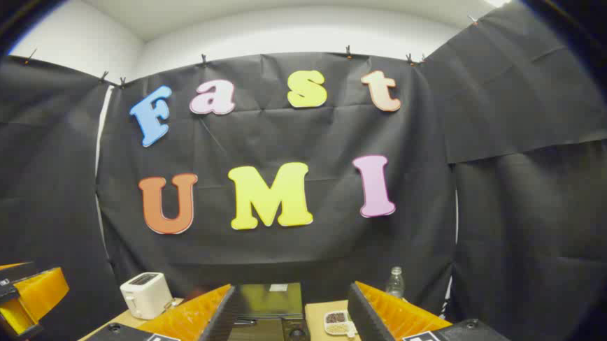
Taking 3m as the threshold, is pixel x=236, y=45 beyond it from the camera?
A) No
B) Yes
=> A
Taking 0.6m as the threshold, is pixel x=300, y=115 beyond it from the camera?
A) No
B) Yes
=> B
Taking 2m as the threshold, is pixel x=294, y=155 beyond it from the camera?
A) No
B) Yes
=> A
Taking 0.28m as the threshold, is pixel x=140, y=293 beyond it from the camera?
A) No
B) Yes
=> B
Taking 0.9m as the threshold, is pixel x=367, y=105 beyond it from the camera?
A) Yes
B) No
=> A
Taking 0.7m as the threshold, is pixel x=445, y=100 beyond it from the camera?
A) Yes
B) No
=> A
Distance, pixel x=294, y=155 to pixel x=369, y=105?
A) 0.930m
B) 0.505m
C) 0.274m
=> B
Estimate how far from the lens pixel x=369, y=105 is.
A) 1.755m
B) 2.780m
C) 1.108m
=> C
